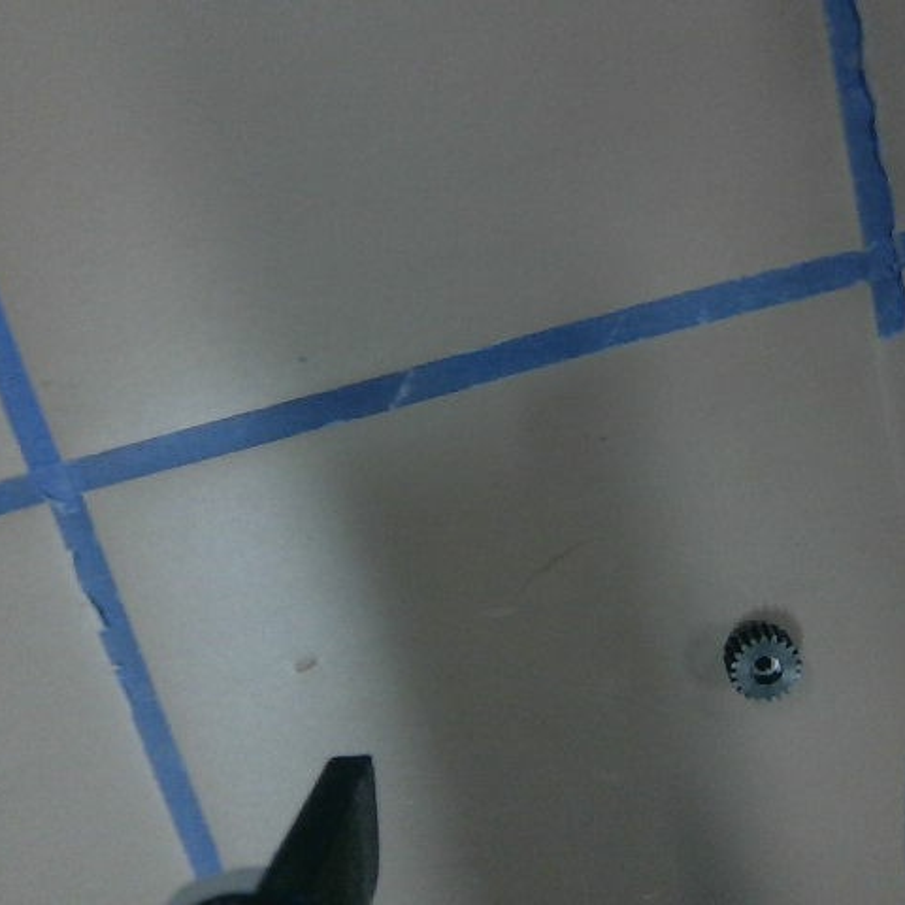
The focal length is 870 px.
The width across the bearing gear works out to 2 cm.
The camera sees the bearing gear at a depth of 26 cm.
